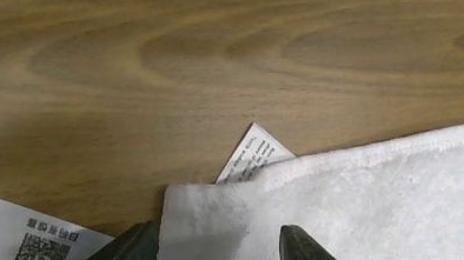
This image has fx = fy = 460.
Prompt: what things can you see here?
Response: a white cloth, two pieces of printed paper or labels, a wooden surface and dark gripper tips

Prompt: How far are the gripper fingertips from the spot at (33,248)? No need to be exact.
Response: 0.06 metres

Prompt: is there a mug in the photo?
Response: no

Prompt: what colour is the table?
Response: brown

